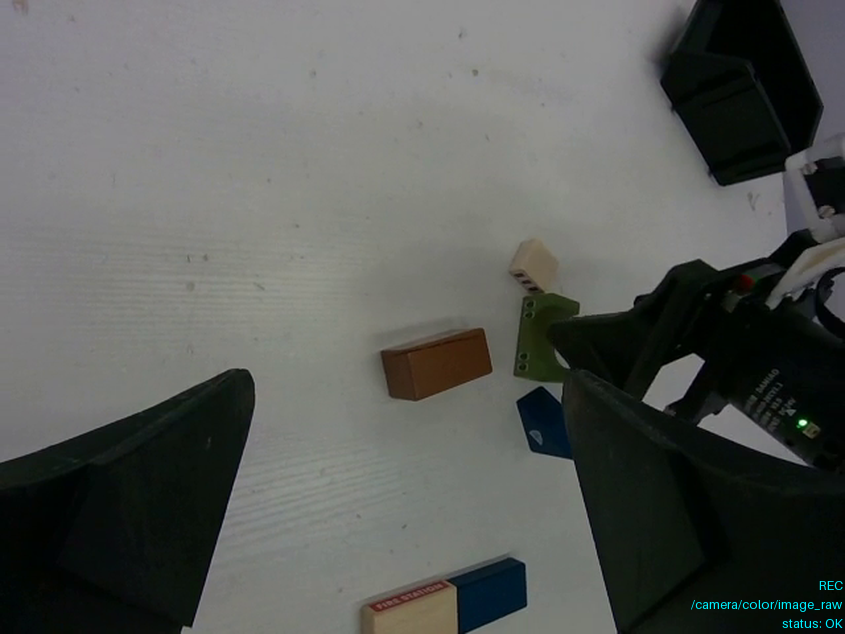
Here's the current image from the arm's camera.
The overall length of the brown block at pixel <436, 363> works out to 6.6 centimetres.
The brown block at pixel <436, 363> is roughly 3.2 centimetres across.
